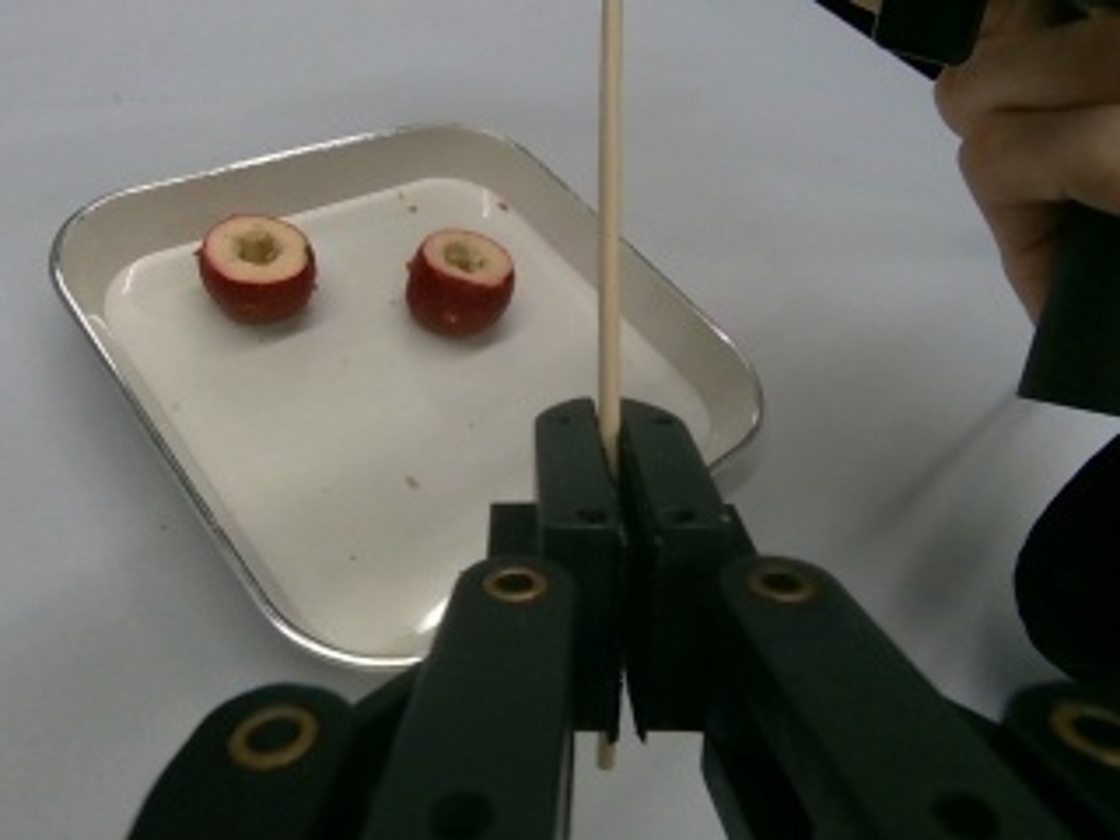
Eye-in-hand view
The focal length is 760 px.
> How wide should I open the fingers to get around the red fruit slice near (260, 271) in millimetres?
27
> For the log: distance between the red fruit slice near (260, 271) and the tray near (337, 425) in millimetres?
44
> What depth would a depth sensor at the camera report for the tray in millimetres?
193
